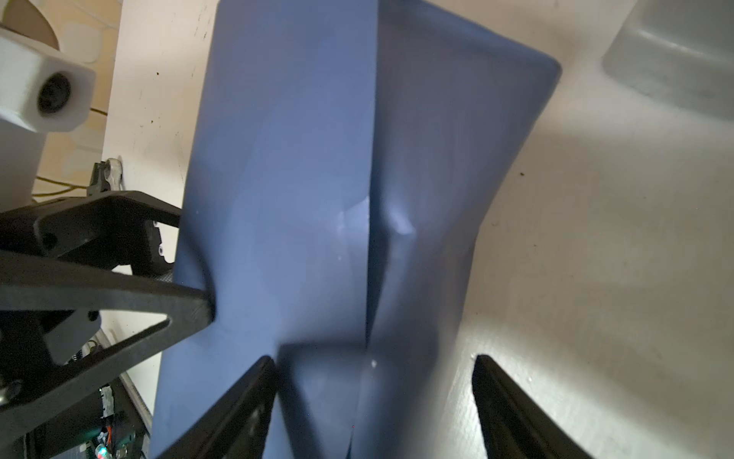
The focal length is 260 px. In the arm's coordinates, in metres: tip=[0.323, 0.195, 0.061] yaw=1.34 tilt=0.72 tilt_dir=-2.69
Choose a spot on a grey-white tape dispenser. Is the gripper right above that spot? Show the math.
Grey-white tape dispenser: pixel (675, 59)
Where the gripper would land: (422, 329)
Offset right in the picture ~ 0.095 m
Offset up in the picture ~ 0.101 m
Picture right, in the arm's axes = (cos(yaw), sin(yaw)) = (cos(1.34), sin(1.34)) = (0.229, 0.973)
Picture up, in the arm's axes = (-sin(yaw), cos(yaw)) = (-0.973, 0.229)
Move = offset right * picture right + offset up * picture up = 0.095 * (0.229, 0.973) + 0.101 * (-0.973, 0.229) = (-0.077, 0.116) m
New position = tip + move = (0.323, 0.195) + (-0.077, 0.116) = (0.246, 0.311) m
Length of the move = sqrt((-0.077)**2 + 0.116**2) = 0.139 m
Lined up (within 0.02 m)? 0.139 >= 0.02, so no
